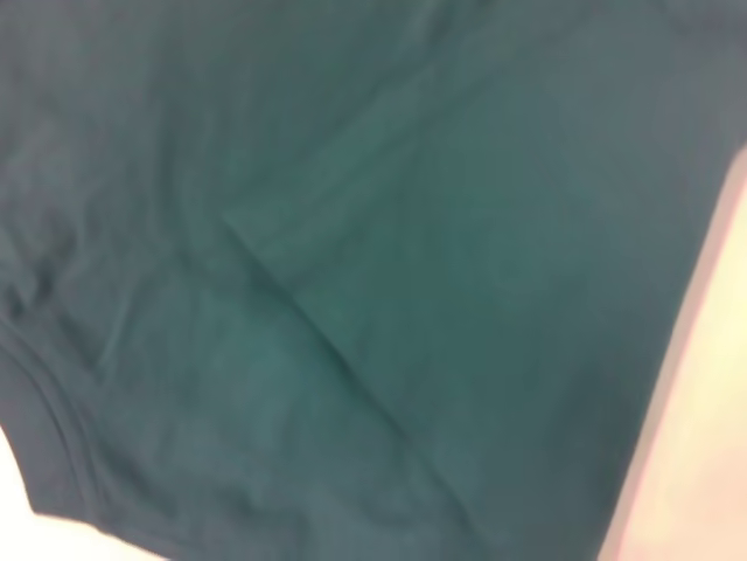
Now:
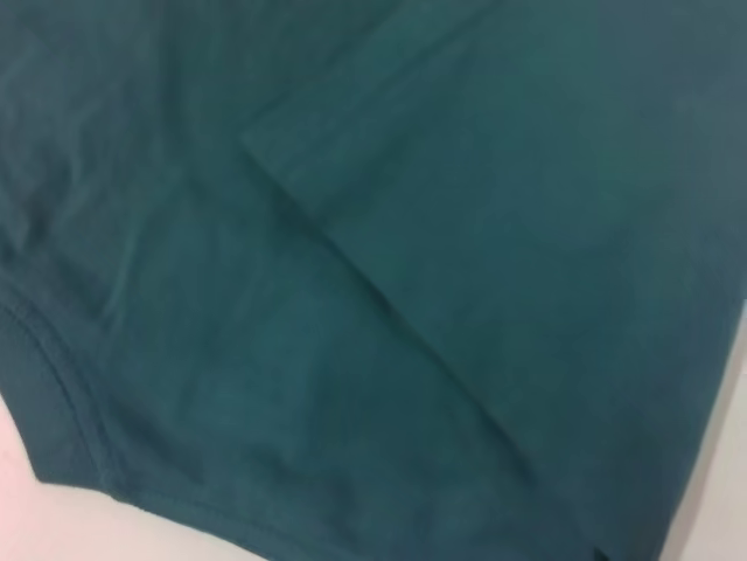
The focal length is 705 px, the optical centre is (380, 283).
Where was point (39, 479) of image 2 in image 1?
[34, 511]
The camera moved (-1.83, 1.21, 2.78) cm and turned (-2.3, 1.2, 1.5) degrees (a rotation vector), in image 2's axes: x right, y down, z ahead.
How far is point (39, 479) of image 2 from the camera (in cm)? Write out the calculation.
Same point in image 1: (34, 511)
Lens distortion: small
With the camera's turn undone = (34, 511) rotated by (2.3, -1.2, -1.5) degrees = (26, 491)
Disparity in x = 26 - 39 = -13 px
Pixels from centre = 26 - 380 = -354 px
Depth = (focal length * move right - pixels from centre * move ahead) / disparity = (705 * (-1.83) - (-354) * 2.78) / (-13) = (-1290.15 - (-984.12)) / (-13) = -306.03 / (-13) = 23.5 cm
